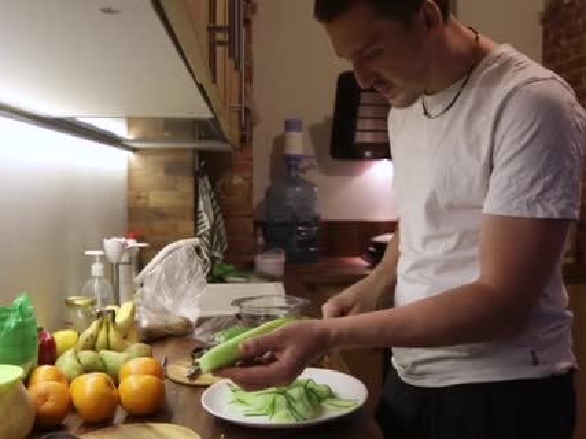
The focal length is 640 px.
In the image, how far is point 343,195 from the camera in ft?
10.1

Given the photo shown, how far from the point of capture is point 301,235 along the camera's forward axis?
284 cm

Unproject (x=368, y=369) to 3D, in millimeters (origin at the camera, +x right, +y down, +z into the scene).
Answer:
(299, 595, 2512)

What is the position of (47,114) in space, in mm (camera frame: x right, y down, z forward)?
(-501, -215, 1348)

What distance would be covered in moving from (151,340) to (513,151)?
0.89 meters

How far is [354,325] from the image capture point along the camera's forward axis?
0.85 m

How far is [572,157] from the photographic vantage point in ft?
2.76

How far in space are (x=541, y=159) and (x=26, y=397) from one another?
0.73 m

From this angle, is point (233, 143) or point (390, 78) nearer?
point (390, 78)

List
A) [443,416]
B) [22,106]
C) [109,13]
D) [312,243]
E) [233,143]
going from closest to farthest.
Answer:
[109,13]
[443,416]
[22,106]
[233,143]
[312,243]

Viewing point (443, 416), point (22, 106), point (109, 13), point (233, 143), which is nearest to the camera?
point (109, 13)

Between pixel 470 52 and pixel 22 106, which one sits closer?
pixel 470 52

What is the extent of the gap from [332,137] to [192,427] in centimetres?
221

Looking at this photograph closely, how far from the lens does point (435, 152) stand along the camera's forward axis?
996mm

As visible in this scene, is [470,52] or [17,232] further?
[17,232]

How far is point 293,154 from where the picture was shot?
9.39 ft

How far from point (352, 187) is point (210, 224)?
3.17 ft

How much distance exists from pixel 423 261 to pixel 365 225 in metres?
2.04

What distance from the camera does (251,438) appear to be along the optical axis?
849mm

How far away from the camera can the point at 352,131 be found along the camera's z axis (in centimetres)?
292

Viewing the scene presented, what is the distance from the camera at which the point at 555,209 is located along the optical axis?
815 mm

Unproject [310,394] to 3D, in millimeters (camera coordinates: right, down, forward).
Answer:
(26, 250, 912)

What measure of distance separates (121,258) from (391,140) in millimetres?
737
